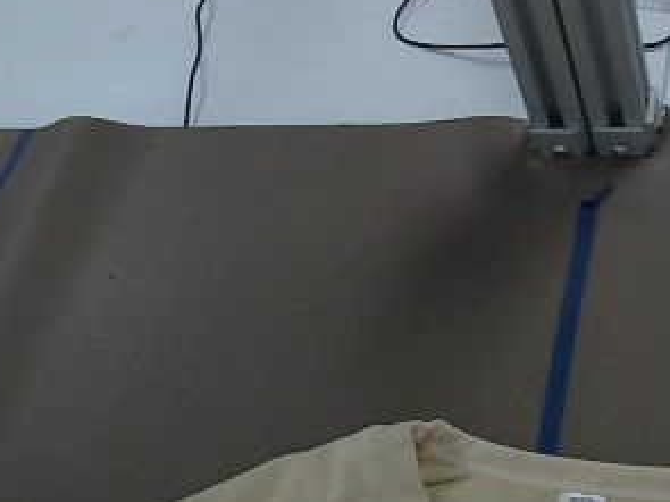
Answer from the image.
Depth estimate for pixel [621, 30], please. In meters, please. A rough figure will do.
0.48m
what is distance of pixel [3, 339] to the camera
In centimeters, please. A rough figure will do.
62cm
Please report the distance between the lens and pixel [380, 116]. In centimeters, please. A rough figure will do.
76cm
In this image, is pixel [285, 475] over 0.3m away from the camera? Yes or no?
yes
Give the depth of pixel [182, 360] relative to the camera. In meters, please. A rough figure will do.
0.56m
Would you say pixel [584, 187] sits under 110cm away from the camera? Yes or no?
yes
